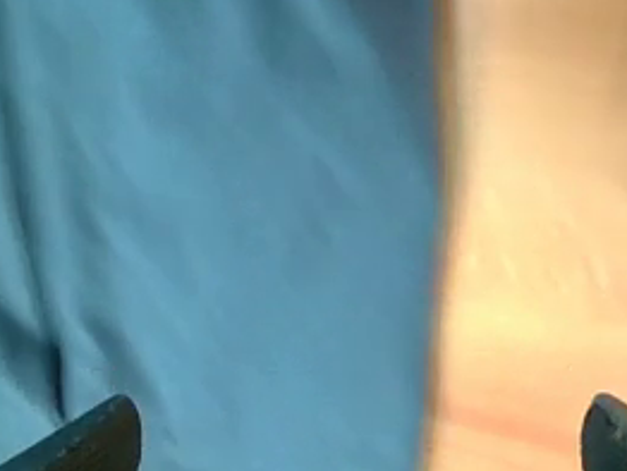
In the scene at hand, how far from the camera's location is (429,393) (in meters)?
0.24

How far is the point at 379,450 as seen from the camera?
246mm

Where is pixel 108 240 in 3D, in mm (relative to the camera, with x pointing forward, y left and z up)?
(248, 53, -2)

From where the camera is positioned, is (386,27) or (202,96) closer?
(386,27)

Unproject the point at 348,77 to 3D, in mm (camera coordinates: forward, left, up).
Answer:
(193, -7, 32)

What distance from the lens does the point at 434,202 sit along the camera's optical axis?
20.1cm

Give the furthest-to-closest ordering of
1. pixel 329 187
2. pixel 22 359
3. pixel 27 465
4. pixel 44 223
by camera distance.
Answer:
pixel 22 359 → pixel 44 223 → pixel 329 187 → pixel 27 465

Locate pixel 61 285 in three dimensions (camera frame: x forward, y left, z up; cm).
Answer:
(26.3, 7.0, -1.4)

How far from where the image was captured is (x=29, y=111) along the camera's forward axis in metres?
0.24

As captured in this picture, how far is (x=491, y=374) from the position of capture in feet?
0.74

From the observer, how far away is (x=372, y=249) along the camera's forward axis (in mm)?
214

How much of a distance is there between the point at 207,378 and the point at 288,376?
2.7 cm

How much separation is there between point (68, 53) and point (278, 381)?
9.8 centimetres

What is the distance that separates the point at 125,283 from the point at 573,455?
0.13 metres

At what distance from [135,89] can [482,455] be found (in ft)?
0.42

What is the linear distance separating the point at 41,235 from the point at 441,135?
11.9 centimetres

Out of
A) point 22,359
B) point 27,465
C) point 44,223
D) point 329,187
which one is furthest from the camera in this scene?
point 22,359

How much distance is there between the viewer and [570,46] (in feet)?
0.59

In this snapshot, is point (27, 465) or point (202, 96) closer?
point (27, 465)

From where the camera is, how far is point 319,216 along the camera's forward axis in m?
0.21

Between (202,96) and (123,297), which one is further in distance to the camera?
(123,297)

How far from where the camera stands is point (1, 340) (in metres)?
0.28

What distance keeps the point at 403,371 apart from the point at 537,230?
0.05 metres
